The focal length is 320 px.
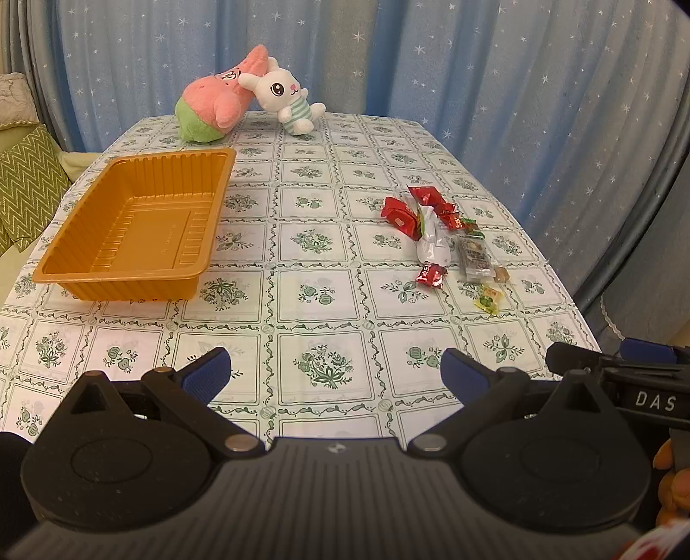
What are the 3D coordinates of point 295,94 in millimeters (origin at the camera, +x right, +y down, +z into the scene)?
(-86, -373, 597)

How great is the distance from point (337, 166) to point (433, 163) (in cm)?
21.4

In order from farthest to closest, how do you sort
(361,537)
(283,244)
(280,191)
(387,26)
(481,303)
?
(387,26)
(280,191)
(283,244)
(481,303)
(361,537)

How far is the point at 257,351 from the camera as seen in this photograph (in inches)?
11.41

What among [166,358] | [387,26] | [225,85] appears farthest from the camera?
[387,26]

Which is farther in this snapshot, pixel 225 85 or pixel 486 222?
pixel 225 85

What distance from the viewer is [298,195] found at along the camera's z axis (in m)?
0.478

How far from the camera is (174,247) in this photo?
1.215 feet

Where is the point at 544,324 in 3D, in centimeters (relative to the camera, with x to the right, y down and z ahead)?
(26.8, 6.7, 34.8)

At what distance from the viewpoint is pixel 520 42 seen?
2.058 feet

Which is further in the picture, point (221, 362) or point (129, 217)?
point (129, 217)

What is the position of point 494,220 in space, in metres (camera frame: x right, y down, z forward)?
(0.275, -0.091, 0.507)

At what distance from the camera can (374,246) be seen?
0.416 meters

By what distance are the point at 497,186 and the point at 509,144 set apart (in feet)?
0.501

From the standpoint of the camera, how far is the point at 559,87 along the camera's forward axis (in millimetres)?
648

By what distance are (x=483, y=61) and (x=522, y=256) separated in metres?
0.675

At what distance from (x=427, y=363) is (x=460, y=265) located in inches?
6.38

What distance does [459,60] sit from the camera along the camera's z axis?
73.8cm

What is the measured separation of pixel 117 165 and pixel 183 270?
0.987 feet

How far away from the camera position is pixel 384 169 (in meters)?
0.571

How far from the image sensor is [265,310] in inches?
12.78

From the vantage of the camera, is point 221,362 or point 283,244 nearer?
point 221,362
